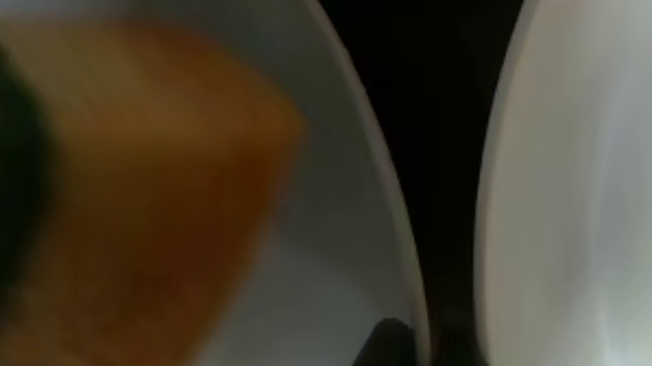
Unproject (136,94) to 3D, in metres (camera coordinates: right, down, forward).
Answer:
(-0.023, -0.011, 0.092)

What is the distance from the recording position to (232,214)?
98mm

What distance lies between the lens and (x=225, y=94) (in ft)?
0.342

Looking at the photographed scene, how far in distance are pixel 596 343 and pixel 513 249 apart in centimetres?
1.8

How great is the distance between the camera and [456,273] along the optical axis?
0.109 meters

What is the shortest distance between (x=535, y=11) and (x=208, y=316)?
0.194 feet

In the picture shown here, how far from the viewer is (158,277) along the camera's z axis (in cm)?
9.1

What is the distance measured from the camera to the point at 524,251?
97 millimetres

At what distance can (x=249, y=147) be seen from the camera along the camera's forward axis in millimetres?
98

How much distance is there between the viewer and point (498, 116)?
3.73 inches

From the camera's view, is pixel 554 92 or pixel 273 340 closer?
pixel 554 92

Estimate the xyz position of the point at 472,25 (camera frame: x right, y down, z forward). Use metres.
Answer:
(0.022, -0.024, 0.103)

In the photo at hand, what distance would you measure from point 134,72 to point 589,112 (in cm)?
6.1

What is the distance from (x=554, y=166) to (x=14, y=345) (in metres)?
0.070

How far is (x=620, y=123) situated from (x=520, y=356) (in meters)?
0.036

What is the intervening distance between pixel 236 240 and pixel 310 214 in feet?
0.061

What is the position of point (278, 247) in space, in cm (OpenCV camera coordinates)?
(-0.7, 1.0, 11.8)

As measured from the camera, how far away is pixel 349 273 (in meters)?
0.115

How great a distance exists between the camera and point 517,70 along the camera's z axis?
91mm

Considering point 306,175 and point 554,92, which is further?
point 306,175

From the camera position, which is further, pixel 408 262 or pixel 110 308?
pixel 408 262
